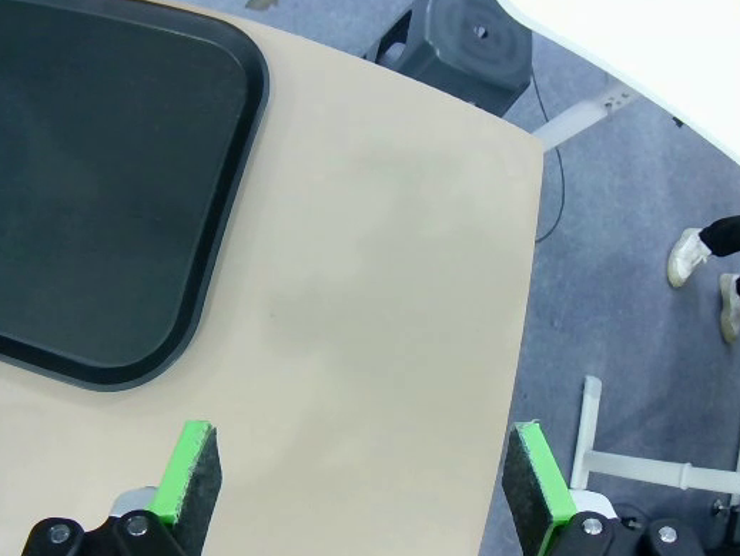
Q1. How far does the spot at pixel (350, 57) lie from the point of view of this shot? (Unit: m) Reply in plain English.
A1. The camera sees the spot at pixel (350, 57) at a depth of 0.386 m.

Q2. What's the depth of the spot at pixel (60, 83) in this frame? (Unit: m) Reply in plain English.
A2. The depth of the spot at pixel (60, 83) is 0.304 m.

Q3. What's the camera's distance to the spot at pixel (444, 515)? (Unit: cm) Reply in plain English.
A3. Measured from the camera, the spot at pixel (444, 515) is 34.6 cm away.

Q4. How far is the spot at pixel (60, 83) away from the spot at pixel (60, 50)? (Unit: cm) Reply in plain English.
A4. The actual distance between the spot at pixel (60, 83) and the spot at pixel (60, 50) is close to 3.0 cm.

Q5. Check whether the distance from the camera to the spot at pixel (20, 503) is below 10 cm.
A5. No.

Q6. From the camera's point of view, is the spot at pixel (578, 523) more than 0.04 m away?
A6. Yes.

